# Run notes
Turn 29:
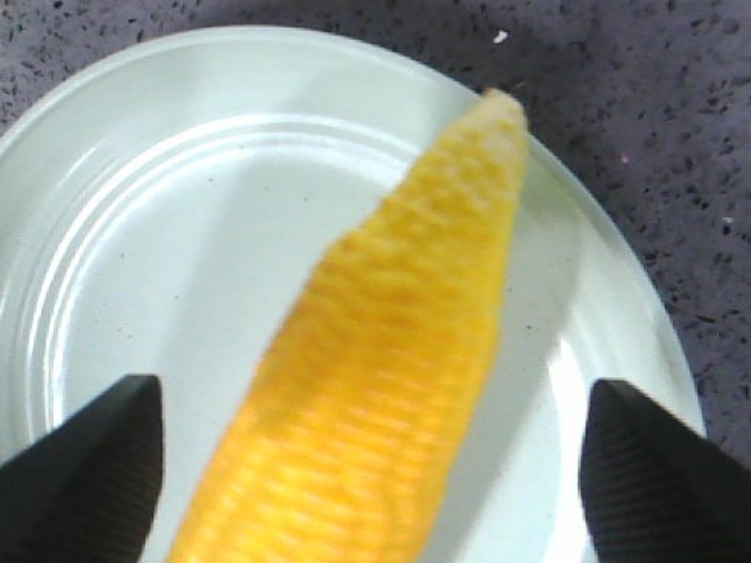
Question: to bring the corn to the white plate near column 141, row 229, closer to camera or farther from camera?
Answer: Farther

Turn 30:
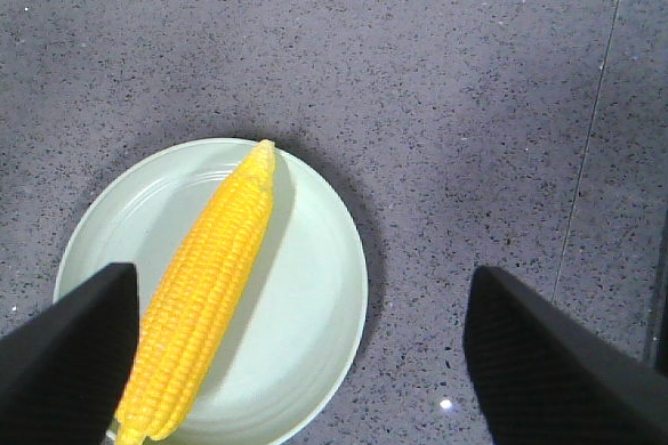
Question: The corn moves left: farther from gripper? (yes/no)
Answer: Yes

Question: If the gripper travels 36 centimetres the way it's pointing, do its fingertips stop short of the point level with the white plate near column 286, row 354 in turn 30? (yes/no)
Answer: No

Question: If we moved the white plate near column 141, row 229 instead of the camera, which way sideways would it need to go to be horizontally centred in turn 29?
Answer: Right

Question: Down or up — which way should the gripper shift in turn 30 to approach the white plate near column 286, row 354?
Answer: Down

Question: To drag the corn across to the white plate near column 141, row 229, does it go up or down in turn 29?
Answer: Up

